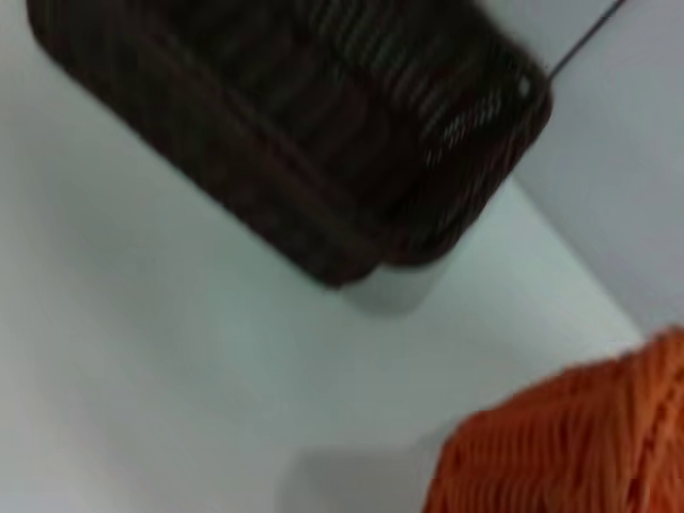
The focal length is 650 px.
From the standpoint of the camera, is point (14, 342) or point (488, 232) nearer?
point (14, 342)

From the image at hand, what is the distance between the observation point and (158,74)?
31.2cm

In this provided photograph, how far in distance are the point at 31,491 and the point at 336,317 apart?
0.576ft

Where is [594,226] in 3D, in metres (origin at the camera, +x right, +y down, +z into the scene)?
(0.178, -0.023, 0.472)

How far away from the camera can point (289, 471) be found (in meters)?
0.33

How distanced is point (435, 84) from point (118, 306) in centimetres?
25.4

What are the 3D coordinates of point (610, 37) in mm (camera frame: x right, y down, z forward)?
(163, -138, 409)

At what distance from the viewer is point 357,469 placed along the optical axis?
34.8cm

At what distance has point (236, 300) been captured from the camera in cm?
36.2

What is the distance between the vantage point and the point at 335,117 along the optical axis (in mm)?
442

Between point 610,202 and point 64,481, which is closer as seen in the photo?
point 64,481

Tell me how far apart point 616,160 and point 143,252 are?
12.34 inches

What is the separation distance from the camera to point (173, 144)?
14.13 inches

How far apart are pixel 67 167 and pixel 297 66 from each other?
0.560ft

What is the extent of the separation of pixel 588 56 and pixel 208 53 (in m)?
0.25

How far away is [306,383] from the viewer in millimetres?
357

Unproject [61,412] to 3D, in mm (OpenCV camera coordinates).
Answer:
(-134, 72, 305)

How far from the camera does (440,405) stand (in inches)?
15.11

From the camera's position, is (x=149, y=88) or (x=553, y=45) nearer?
(x=149, y=88)

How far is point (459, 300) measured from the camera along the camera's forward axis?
0.42 meters

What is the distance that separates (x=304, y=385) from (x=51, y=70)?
233 millimetres
